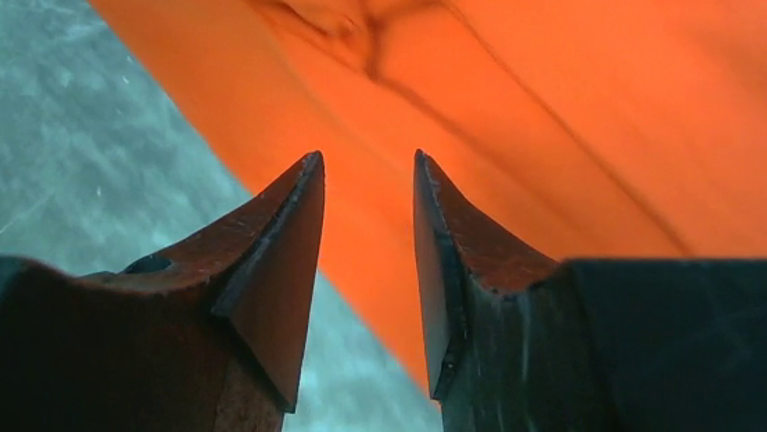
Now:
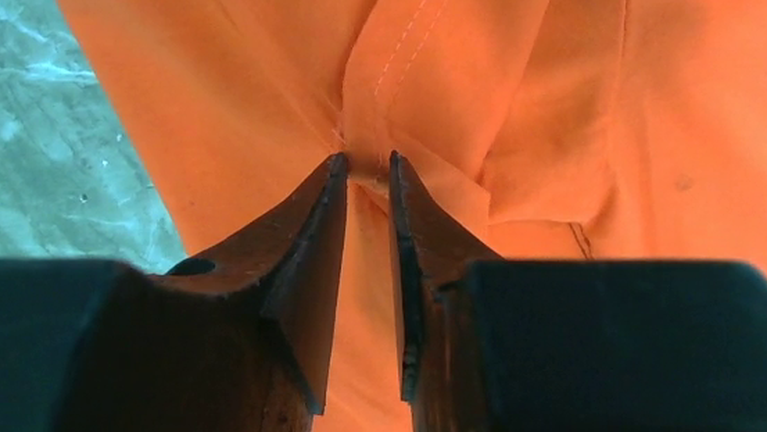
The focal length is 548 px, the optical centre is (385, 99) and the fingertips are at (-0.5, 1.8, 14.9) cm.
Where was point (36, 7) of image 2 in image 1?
out of view
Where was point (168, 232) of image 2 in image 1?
[176, 116]
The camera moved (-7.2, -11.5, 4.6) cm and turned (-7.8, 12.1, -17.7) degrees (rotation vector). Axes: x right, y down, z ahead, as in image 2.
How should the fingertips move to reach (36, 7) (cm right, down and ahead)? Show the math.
Same point in image 1: out of view, so can't triangulate
Depth: about 18.3 cm
Right of the camera = (x - centre x) * depth / focal length = (36 - 385) * 18.3 / 548 = -11.7 cm
Down from the camera = (y - centre y) * depth / focal length = (7 - 99) * 18.3 / 548 = -3.1 cm
Offset = (right, down, depth) - fingertips = (-11.7, -3.1, 18.3) - (-0.5, 1.8, 14.9) = (-11.2, -4.9, 3.4) cm
Would the fingertips close on that exact spot? no
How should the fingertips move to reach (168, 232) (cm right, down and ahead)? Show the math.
Same point in image 1: (176, 116)
Lens distortion: small
Without the rotation = (176, 116) rotated by (7.8, -12.1, 17.7) degrees = (45, -52)
Shift in y = -52 - 232 = -284 px
Pixels from centre = -52 - 99 = -151 px
Depth = (focal length * move down - pixels from centre * move ahead) / shift = (548 * (-11.5) - (-151) * 4.6) / (-284) = (-6302 - (-694.6)) / (-284) = -5607.4 / (-284) = 19.7 cm
Right of the camera = (x - centre x) * depth / focal length = (168 - 385) * 19.7 / 548 = -7.8 cm
Down from the camera = (y - centre y) * depth / focal length = (232 - 99) * 19.7 / 548 = 4.8 cm
Offset = (right, down, depth) - fingertips = (-7.8, 4.8, 19.7) - (-0.5, 1.8, 14.9) = (-7.3, 3.0, 4.8) cm
Would the fingertips close on that exact spot? no
